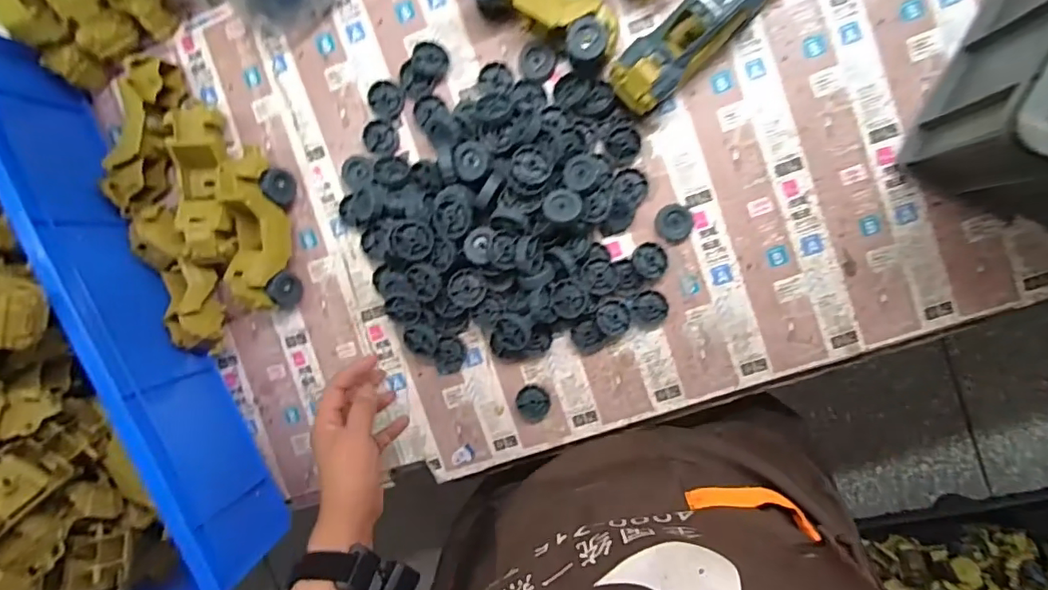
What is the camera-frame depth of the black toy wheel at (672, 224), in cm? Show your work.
Opposite edges: (673, 203), (673, 245)
Actual size across the view ≈ 4.3 cm
Apparent size = 245 - 203 = 42 px
Focal length ≈ 520 px
Distance from the camera = focal length × actual size / apparent size = 520 × 4.3 / 42 = 53.2 cm
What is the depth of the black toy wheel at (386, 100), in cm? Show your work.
Opposite edges: (386, 80), (386, 119)
Actual size across the view ≈ 4.2 cm
Apparent size = 119 - 80 = 39 px
Distance from the camera = focal length × actual size / apparent size = 520 × 4.2 / 39 = 56.0 cm
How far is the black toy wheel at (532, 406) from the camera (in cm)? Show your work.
Opposite edges: (532, 384), (532, 423)
Actual size across the view ≈ 4.3 cm
Apparent size = 423 - 384 = 39 px
Distance from the camera = focal length × actual size / apparent size = 520 × 4.3 / 39 = 57.3 cm
